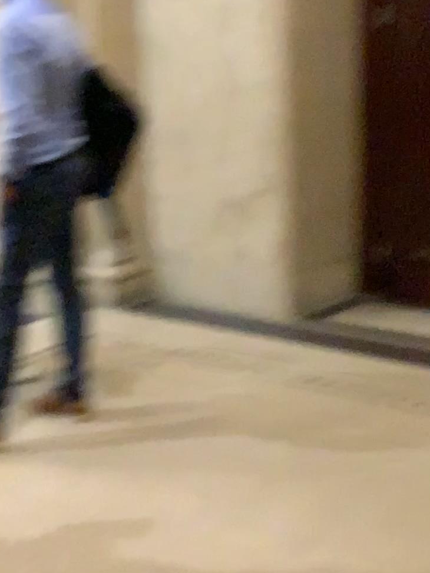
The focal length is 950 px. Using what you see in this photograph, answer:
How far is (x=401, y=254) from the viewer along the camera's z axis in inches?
193

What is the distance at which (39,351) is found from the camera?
3527mm

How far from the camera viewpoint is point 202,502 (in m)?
2.95

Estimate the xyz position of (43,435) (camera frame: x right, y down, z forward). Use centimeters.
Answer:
(-62, 54, 349)

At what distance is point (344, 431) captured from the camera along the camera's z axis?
134 inches

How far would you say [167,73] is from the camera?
15.7 ft

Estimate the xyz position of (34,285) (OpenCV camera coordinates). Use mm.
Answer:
(-635, -5, 3407)

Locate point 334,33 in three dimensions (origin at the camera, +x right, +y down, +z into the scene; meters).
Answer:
(0.59, -1.23, 4.59)

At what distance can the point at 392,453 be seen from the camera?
3.22 metres

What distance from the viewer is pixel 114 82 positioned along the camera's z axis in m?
4.95

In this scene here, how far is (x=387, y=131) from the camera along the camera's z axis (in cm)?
478

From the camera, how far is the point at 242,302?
4898mm
